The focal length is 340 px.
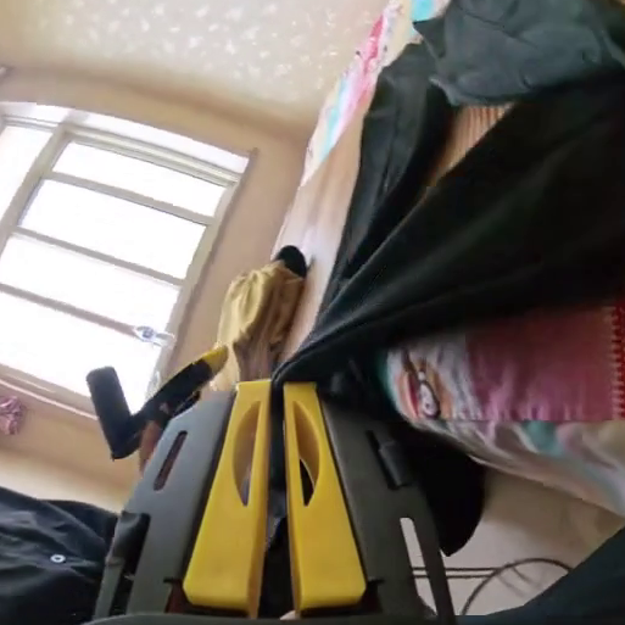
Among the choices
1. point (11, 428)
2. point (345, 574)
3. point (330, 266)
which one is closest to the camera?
point (345, 574)

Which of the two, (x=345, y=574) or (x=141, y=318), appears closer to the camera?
(x=345, y=574)

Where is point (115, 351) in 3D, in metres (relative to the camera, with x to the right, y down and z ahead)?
(-1.173, 0.190, 1.813)

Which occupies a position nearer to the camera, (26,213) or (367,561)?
(367,561)

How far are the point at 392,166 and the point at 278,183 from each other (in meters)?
1.798

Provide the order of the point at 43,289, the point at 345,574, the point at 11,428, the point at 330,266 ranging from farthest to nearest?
the point at 43,289, the point at 11,428, the point at 330,266, the point at 345,574

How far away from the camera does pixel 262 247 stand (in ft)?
6.635

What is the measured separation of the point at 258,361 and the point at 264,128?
2.044 m

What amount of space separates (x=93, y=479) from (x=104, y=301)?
1069 mm

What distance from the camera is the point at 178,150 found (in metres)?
2.197

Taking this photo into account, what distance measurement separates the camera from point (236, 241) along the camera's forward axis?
6.565 ft

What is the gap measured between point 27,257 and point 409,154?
2.367 m

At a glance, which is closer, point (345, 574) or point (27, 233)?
point (345, 574)

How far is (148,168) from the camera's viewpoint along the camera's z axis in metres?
2.196

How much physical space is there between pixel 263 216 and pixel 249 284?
1.341 meters

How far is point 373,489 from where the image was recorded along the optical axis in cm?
7.3

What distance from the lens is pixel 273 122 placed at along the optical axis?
218.1cm

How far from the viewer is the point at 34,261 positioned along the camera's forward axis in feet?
5.798

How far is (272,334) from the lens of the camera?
0.781 metres

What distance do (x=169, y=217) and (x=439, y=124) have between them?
208.4 centimetres

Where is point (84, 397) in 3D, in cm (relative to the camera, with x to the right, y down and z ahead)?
(-132.6, 44.2, 165.7)

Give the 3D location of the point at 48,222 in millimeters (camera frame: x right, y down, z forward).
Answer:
(-1720, -709, 1859)

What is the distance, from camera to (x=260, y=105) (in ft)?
6.786
